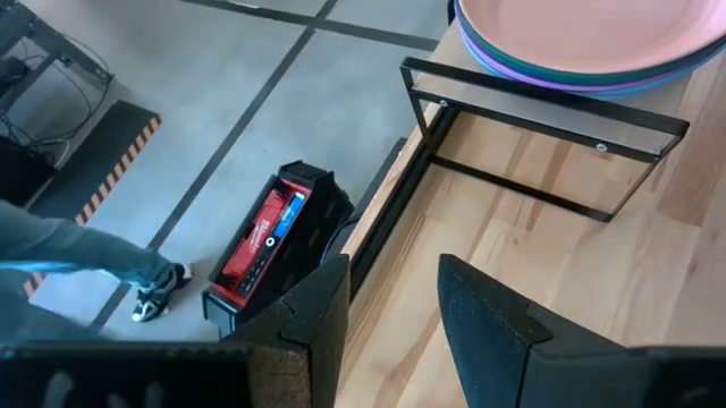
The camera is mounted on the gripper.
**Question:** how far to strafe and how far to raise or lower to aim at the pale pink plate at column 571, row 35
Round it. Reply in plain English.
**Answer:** That's 14 cm right and 8 cm up.

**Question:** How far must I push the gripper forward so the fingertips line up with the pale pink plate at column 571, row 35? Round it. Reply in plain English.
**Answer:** 20 cm forward.

